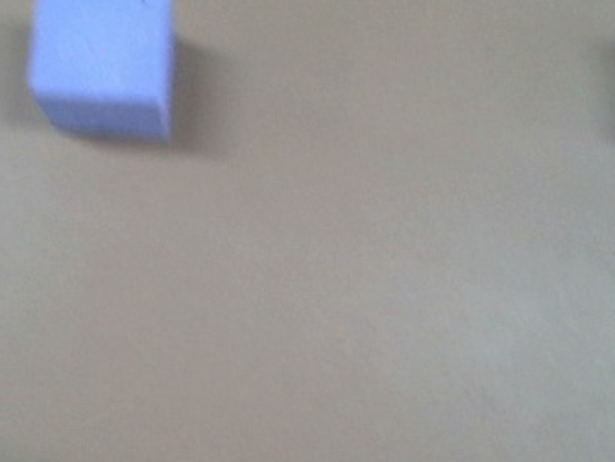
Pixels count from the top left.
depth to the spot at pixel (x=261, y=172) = 0.40 m
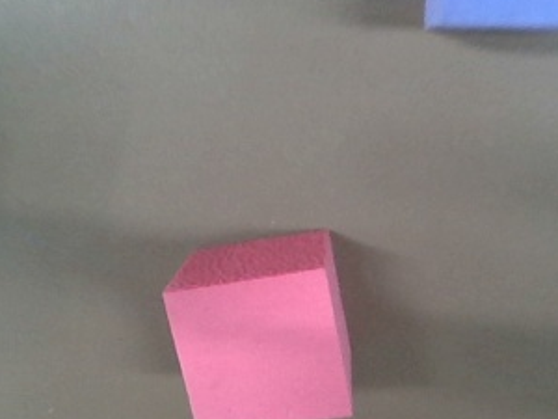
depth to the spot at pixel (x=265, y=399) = 0.27 m
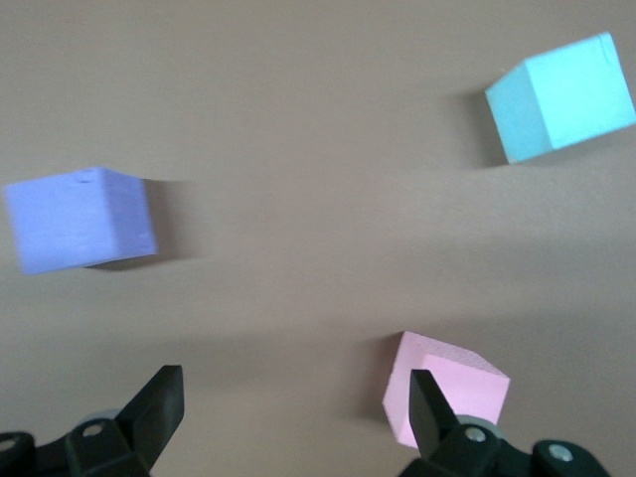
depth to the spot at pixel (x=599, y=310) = 0.31 m
